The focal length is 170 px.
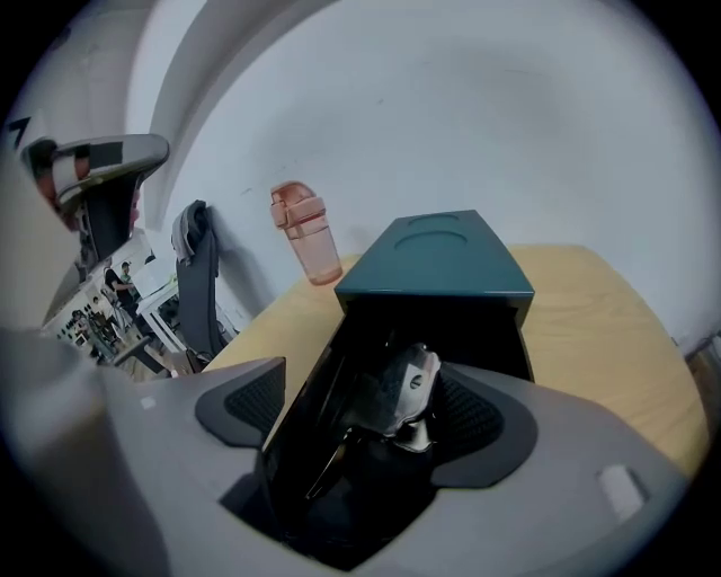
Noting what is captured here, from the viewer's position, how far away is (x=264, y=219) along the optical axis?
0.47 meters

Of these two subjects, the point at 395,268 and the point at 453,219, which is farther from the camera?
the point at 453,219

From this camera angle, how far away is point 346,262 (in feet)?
1.26

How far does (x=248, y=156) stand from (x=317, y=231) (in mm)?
382

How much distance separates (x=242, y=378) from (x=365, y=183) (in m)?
0.35

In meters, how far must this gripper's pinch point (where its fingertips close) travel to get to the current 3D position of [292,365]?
0.11

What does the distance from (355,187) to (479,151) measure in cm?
23.9

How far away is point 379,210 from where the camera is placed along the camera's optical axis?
0.33 meters

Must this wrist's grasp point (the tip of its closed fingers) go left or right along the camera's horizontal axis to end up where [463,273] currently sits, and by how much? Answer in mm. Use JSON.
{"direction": "right", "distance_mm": 84}

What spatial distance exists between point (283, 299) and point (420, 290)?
0.28m

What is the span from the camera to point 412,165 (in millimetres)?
259

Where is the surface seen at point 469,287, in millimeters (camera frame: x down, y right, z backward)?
(2, 72, -101)

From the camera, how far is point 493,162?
20.1cm

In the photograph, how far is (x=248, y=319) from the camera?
3.302 ft

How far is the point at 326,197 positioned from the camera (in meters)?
0.36

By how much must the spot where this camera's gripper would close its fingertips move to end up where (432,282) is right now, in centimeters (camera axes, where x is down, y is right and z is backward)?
(-5.5, 5.9, -1.2)

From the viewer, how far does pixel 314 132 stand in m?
0.28

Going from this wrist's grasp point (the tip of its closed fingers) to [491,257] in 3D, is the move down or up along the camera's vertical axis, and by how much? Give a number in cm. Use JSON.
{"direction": "up", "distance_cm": 7.6}

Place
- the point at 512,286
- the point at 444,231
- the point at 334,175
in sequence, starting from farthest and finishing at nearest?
the point at 334,175 > the point at 444,231 > the point at 512,286

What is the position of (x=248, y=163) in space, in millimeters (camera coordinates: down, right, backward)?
(-351, -325, -378)

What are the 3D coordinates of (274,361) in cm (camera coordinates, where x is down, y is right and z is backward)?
(3.7, -4.2, -7.3)

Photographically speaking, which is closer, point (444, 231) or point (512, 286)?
point (512, 286)

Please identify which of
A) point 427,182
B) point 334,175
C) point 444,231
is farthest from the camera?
point 334,175

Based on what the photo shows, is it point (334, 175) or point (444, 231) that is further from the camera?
point (334, 175)

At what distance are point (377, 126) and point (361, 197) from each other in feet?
0.46

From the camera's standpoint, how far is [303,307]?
273 millimetres

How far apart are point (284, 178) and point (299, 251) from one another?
241mm
